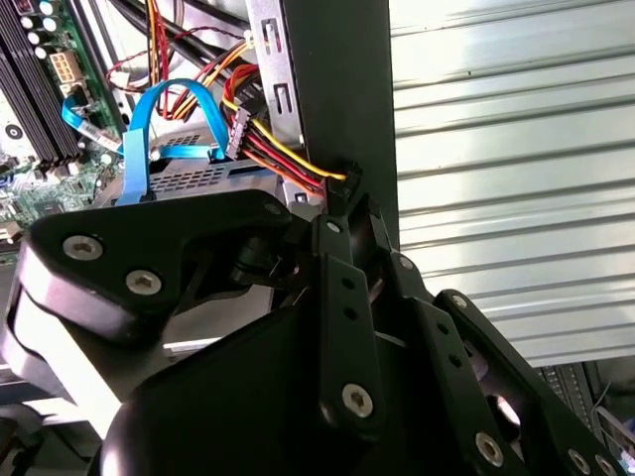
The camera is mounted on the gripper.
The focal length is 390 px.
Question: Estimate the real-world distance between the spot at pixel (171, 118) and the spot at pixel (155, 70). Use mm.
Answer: roughly 36 mm

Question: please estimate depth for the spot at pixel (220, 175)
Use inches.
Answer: roughly 8.9 in

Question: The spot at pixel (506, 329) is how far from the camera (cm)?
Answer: roughly 46.5 cm

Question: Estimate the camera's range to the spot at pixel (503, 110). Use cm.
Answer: roughly 32.7 cm

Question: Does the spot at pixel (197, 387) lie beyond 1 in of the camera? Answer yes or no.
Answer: yes

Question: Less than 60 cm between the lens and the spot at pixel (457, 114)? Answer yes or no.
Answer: yes

